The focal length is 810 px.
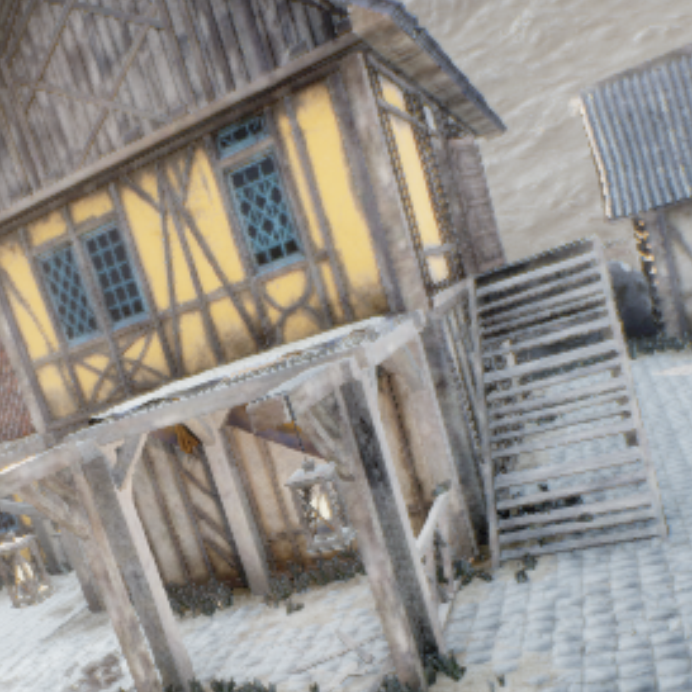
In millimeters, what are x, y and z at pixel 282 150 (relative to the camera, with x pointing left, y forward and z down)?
(836, 10296, -2206)

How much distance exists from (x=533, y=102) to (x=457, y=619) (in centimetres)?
8507

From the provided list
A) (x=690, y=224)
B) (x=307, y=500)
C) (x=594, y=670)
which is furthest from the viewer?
(x=690, y=224)

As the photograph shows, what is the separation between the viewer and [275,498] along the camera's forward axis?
1096 cm

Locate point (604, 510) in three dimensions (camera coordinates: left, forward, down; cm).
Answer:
(-281, 966, 191)

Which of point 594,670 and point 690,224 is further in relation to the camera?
point 690,224

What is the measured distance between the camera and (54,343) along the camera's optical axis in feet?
37.5

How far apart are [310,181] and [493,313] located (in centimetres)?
432

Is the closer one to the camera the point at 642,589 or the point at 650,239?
the point at 642,589

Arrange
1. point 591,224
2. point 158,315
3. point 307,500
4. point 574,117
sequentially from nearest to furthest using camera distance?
point 307,500 → point 158,315 → point 591,224 → point 574,117

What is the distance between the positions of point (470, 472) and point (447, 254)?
3.75 metres

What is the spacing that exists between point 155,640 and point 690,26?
309 feet

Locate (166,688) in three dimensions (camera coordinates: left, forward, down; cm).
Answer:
(187, 797, 361)

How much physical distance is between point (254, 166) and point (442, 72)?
346cm

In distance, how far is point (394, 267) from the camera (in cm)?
1024

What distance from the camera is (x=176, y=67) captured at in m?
10.2

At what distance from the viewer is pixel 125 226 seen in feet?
35.7

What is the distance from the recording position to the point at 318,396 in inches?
241

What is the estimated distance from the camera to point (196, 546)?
447 inches

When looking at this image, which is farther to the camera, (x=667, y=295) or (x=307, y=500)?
(x=667, y=295)

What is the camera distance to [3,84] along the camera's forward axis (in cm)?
1079

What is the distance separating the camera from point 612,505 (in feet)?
31.8

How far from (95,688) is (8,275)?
6039mm
